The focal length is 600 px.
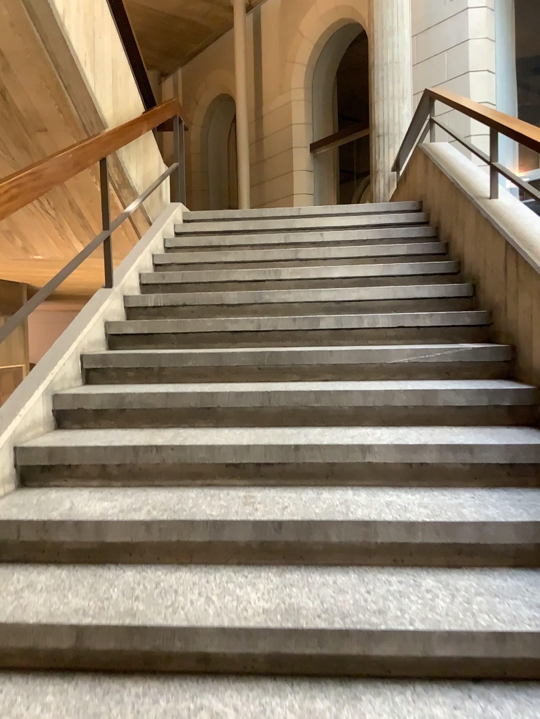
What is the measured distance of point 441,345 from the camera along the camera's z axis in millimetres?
2746

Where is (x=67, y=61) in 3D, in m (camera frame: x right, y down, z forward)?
(-1.15, -1.66, 3.43)

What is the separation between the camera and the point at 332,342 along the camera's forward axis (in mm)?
2875

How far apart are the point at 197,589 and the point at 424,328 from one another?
183cm

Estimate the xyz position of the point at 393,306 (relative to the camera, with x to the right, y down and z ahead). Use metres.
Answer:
(0.68, -0.25, 3.25)

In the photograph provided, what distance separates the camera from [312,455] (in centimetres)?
209

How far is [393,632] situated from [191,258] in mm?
2970

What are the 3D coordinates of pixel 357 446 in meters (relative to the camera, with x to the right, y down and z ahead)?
(0.31, 0.33, 2.09)

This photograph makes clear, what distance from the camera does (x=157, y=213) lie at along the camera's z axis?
4.57 m

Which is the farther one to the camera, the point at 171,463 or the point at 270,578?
the point at 171,463

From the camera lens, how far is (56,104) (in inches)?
143

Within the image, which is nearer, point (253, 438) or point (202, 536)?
point (202, 536)

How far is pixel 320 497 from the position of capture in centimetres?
191

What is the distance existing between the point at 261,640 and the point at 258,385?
4.23ft

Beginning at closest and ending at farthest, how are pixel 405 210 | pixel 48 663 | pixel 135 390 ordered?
pixel 48 663
pixel 135 390
pixel 405 210

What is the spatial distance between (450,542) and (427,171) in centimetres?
313

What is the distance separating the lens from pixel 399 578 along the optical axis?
5.42 ft

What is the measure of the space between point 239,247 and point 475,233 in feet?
5.25

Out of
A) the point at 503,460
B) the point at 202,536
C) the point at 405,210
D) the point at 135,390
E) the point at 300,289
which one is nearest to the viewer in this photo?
the point at 202,536

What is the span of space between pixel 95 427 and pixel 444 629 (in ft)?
5.05

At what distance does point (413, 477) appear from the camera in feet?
6.81

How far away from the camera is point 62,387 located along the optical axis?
8.41 ft

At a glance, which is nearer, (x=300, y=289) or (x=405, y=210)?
(x=300, y=289)
